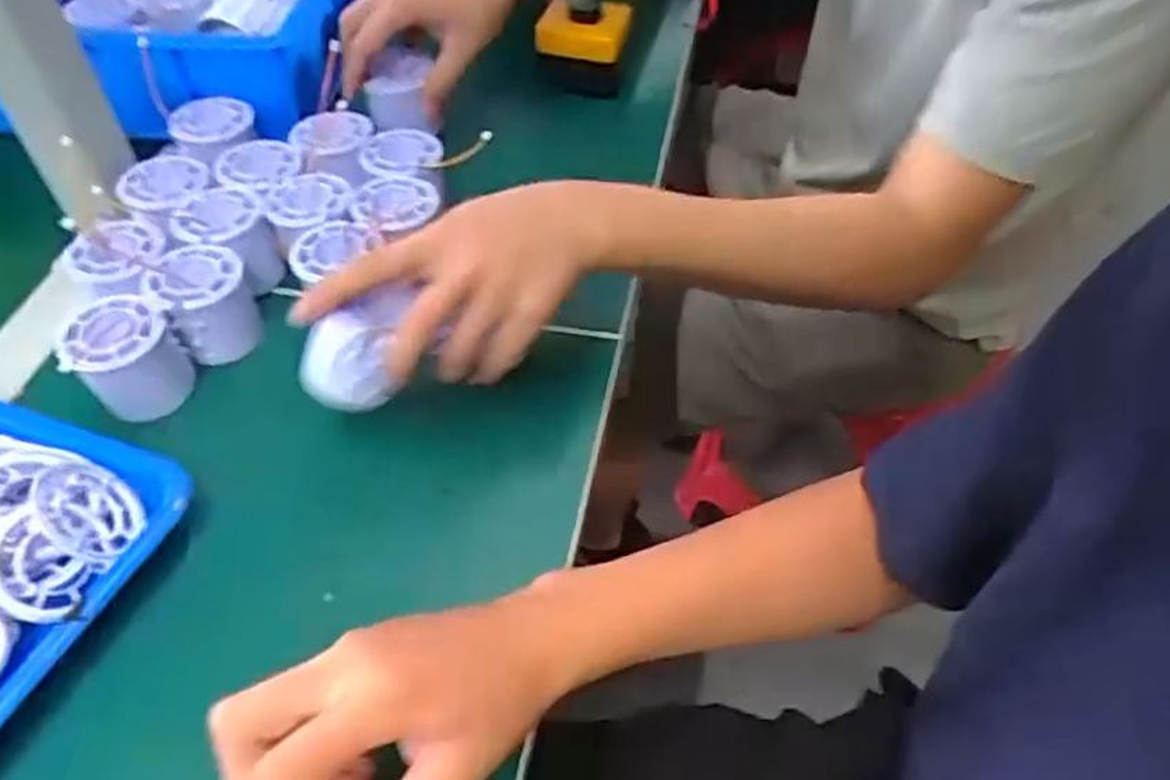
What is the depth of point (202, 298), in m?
0.504
